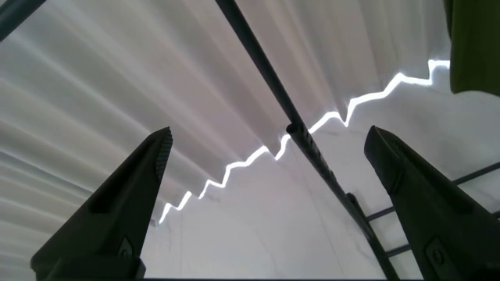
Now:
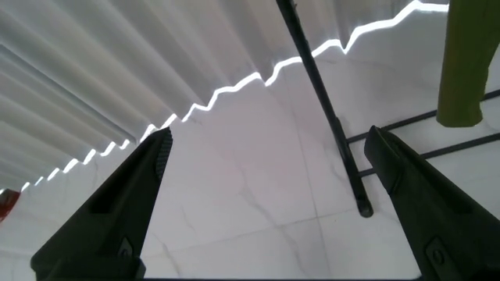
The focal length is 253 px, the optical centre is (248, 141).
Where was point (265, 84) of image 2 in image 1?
[275, 158]
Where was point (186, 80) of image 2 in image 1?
[200, 164]
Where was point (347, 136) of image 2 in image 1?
[366, 214]
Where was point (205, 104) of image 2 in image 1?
[220, 182]
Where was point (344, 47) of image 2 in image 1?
[343, 119]
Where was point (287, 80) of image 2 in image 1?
[295, 153]
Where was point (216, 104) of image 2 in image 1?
[230, 181]
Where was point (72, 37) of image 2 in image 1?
[93, 146]
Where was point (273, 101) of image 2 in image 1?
[286, 176]
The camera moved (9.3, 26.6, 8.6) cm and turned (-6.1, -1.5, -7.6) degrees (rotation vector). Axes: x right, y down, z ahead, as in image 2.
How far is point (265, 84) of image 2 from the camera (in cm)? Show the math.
Match in image 1: (275, 158)
Lens distortion: small
Corrected for the turn = (275, 158) rotated by (6.1, 1.5, 7.6) degrees = (281, 135)
Shift in y = 135 - 84 = 51 px
Pixels from centre = 135 - 141 = -6 px
Depth = (focal length * move down - pixels from centre * move ahead) / shift = (253 * 26.6 - (-6) * 8.6) / 51 = (6729.8 - (-51.6)) / 51 = 6781.4 / 51 = 133.0 cm
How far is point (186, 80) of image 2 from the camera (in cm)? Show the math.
Match in image 1: (200, 164)
Lens distortion: small
Corrected for the turn = (200, 164) rotated by (6.1, 1.5, 7.6) degrees = (206, 131)
Shift in y = 131 - 80 = 51 px
Pixels from centre = 131 - 141 = -10 px
Depth = (focal length * move down - pixels from centre * move ahead) / shift = (253 * 26.6 - (-10) * 8.6) / 51 = (6729.8 - (-86)) / 51 = 6815.8 / 51 = 133.6 cm
